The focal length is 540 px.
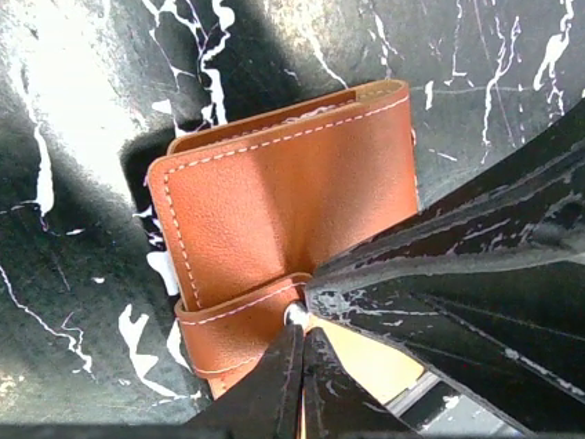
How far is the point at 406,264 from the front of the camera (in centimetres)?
11.2

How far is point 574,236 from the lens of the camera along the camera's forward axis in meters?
0.076

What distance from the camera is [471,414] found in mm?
244

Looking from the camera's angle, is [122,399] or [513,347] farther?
[122,399]

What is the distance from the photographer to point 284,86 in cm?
14.9

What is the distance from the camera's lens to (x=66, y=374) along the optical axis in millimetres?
139

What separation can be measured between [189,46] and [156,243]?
0.164 ft

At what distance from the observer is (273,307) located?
0.144 meters

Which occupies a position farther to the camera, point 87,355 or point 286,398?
point 87,355

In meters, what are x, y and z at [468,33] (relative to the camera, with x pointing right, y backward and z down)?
(0.057, -0.178, -0.060)

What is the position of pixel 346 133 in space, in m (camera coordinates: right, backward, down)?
(0.014, -0.142, -0.022)

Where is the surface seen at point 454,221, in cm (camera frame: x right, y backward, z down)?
(3.3, -10.9, 0.1)

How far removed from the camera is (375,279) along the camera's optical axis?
121mm

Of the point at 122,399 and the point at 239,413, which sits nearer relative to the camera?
the point at 239,413

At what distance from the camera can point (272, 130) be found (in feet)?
0.434

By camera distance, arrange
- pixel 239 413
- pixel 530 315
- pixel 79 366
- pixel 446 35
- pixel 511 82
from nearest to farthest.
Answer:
pixel 239 413
pixel 530 315
pixel 79 366
pixel 446 35
pixel 511 82

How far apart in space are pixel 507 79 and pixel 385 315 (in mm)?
110

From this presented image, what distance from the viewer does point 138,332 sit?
146mm

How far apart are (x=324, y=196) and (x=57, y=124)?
6.6cm

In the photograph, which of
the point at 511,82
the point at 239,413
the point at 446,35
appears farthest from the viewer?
the point at 511,82

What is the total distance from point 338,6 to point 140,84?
2.32 inches

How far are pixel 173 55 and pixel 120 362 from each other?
8.1 cm
